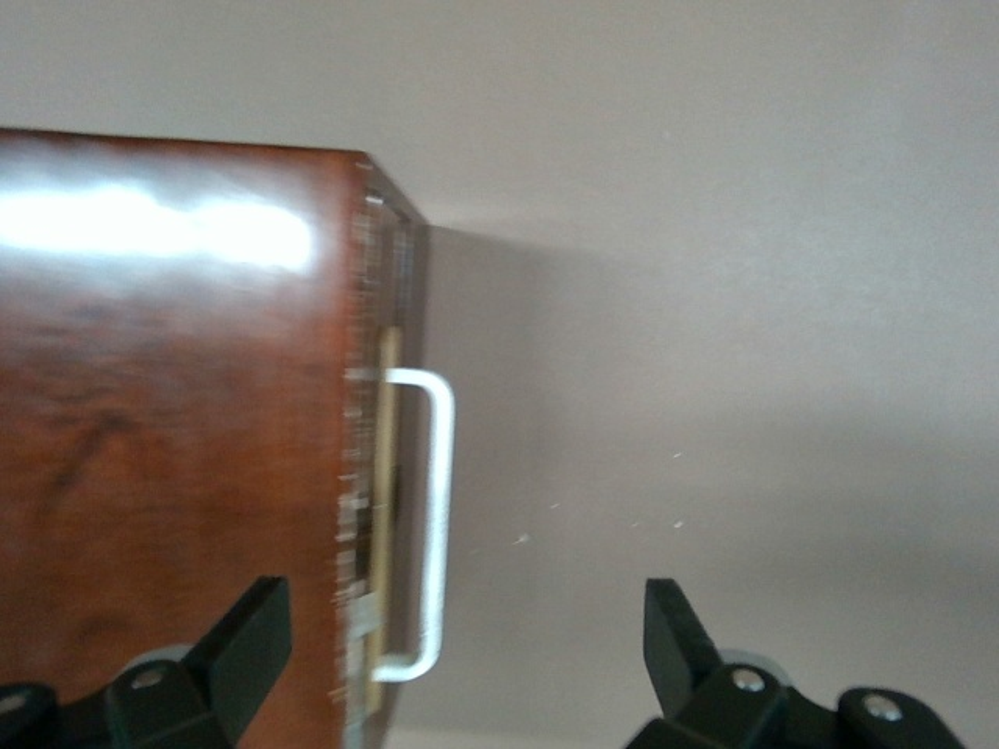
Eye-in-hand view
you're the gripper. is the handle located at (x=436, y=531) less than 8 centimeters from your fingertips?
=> No.
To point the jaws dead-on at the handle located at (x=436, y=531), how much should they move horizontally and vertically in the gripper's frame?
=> Left 2.6 centimeters, down 2.9 centimeters.
